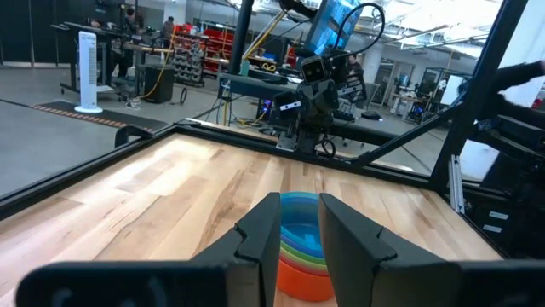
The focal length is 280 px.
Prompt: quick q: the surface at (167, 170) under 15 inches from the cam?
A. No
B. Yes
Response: A.

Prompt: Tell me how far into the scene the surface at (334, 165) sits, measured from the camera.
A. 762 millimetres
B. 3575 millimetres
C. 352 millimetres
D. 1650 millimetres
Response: A.

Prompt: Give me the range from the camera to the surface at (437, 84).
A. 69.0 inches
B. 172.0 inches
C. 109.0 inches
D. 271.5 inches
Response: B.

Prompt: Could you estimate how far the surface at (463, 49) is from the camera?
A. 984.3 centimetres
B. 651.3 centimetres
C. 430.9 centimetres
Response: C.

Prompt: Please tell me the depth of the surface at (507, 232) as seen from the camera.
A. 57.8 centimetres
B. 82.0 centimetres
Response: B.

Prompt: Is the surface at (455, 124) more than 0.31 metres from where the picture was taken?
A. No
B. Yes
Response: B.

